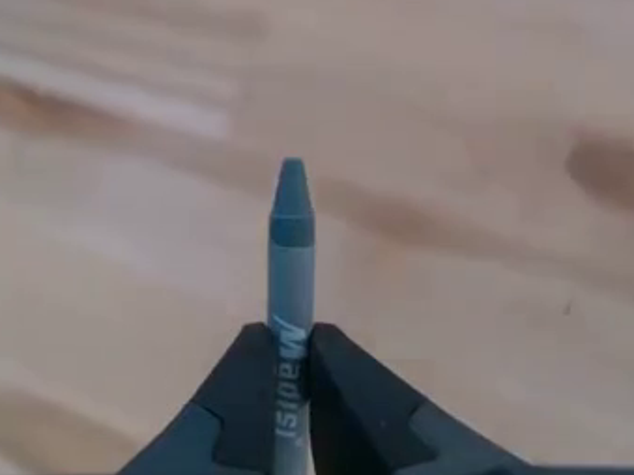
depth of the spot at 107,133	18.4 cm.
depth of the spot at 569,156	17.1 cm.
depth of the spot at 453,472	6.1 cm.
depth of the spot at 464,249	17.2 cm.
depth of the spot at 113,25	18.5 cm.
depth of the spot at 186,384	17.8 cm.
